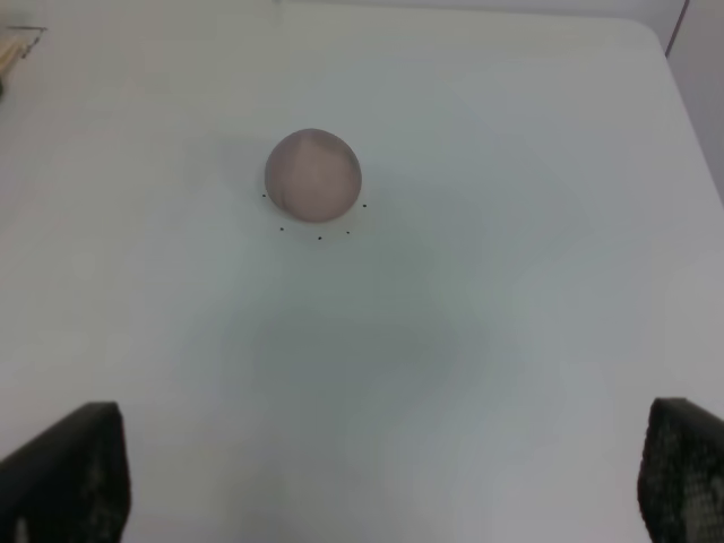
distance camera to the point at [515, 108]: 60.1 centimeters
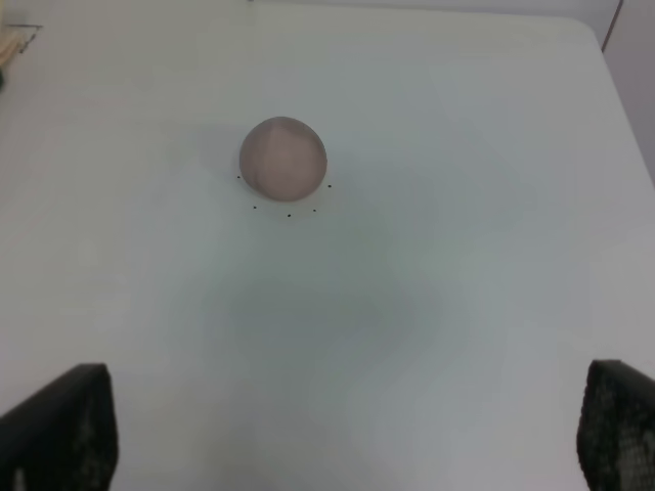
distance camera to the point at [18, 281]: 44.7 centimeters
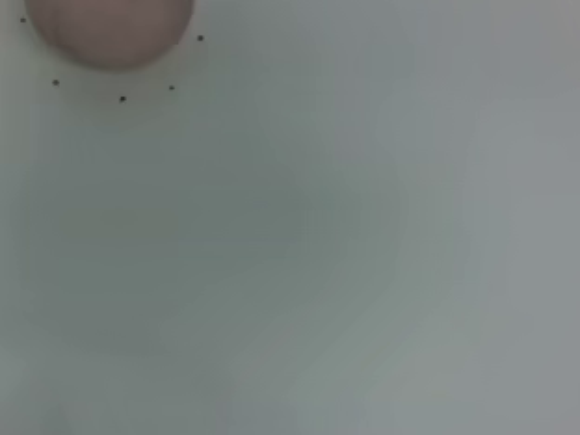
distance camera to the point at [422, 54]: 47.9 centimeters
